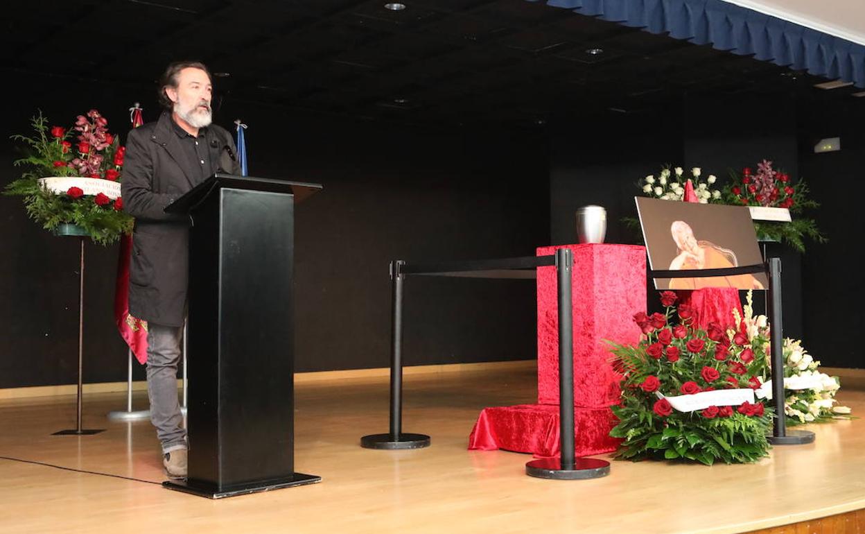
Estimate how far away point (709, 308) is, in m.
5.395
